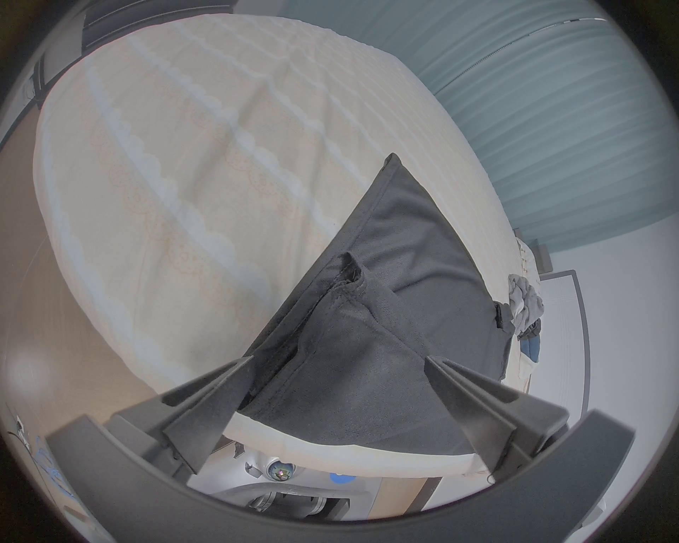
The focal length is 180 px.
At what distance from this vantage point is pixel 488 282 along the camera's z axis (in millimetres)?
360

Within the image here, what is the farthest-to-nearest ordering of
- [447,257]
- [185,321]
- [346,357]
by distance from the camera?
[447,257], [346,357], [185,321]

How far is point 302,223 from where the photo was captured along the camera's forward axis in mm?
136

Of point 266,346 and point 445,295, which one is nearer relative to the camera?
point 266,346

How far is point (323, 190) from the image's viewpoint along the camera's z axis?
0.15 meters

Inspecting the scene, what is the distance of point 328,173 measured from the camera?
16.0 cm

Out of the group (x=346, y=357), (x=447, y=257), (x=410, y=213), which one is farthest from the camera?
(x=447, y=257)

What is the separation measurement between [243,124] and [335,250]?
0.14m

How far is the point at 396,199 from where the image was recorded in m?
0.20

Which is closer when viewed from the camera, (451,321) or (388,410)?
(388,410)

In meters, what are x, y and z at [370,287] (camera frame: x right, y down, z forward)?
(0.024, 0.012, 0.137)

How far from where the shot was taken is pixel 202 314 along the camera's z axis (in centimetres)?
9.1

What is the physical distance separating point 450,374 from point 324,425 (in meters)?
0.10

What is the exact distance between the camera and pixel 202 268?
0.312 feet

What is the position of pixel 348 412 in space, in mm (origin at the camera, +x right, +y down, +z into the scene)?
(8, 107, 119)

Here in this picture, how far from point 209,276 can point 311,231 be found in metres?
0.08

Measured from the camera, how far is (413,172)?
0.825 feet

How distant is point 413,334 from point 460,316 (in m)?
0.14

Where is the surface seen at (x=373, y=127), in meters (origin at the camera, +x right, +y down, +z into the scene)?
(0.051, -0.209, 0.222)

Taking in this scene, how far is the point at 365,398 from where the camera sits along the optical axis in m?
0.13

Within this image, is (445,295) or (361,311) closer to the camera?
(361,311)

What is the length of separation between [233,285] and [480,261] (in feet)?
1.49

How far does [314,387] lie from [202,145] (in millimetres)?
192
